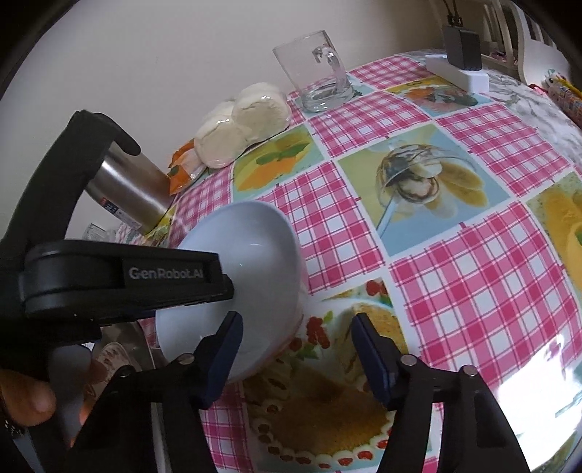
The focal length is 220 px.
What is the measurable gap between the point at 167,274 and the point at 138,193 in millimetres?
349

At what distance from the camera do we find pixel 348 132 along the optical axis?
0.212 meters

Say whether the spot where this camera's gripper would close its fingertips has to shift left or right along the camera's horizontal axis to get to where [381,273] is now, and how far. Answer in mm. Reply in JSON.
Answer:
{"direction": "right", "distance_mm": 53}

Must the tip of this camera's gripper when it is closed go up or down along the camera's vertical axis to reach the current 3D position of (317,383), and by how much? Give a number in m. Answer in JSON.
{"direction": "down", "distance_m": 0.040}

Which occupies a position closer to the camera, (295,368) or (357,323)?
(357,323)

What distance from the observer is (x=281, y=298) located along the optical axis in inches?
5.53

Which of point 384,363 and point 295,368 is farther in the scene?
point 295,368

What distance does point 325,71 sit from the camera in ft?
0.719

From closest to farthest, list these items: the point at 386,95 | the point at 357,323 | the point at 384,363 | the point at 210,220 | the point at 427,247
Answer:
the point at 384,363 → the point at 357,323 → the point at 427,247 → the point at 210,220 → the point at 386,95

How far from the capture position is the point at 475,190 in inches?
4.77

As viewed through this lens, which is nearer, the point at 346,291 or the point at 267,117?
the point at 346,291

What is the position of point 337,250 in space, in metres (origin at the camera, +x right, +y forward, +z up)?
(0.030, 0.157, 0.005)

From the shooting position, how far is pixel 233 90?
36.0 cm

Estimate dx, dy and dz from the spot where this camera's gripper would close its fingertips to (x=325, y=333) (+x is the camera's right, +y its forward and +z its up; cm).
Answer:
(1.8, 0.4, -1.2)

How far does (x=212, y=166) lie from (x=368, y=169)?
0.232 meters

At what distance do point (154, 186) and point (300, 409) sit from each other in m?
0.400

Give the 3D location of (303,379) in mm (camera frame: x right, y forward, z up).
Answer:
(5, 124, -76)

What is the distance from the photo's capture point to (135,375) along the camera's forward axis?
0.061 metres

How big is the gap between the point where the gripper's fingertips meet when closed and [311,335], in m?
0.018

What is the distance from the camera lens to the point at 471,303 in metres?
0.097

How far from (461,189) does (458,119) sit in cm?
10.8

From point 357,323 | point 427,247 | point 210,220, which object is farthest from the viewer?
point 210,220

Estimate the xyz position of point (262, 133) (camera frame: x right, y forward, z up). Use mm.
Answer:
(-47, 279, 174)

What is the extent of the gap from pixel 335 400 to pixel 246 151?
321 mm

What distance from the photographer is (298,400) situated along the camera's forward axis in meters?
0.118

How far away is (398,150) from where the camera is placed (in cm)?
17.2

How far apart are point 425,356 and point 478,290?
0.164 ft
